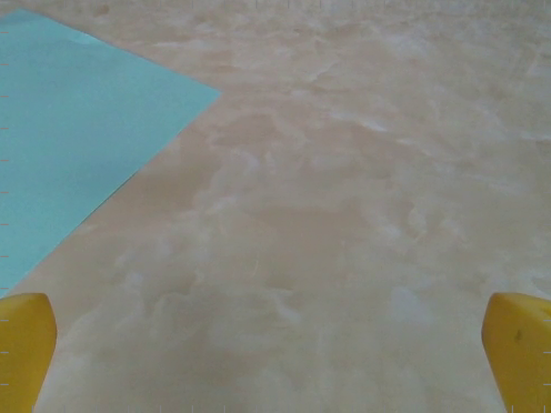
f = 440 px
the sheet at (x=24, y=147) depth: 238 mm
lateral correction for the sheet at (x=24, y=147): left 134 mm
